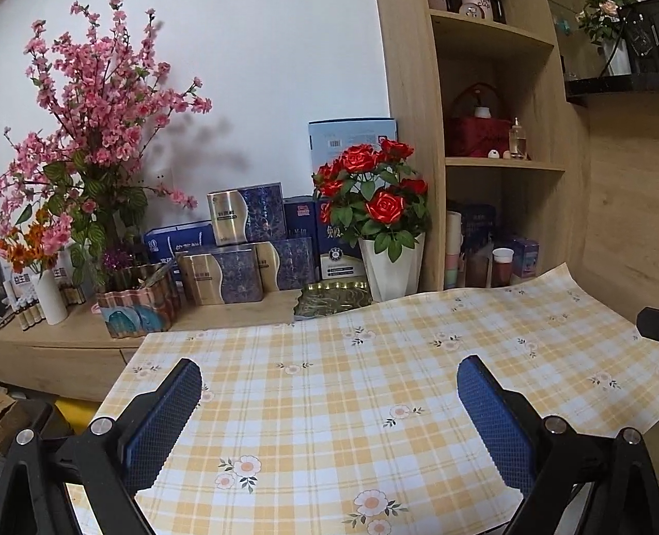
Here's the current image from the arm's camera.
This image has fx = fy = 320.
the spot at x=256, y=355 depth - 618 mm
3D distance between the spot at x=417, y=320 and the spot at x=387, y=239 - 197 mm
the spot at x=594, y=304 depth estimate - 642 mm
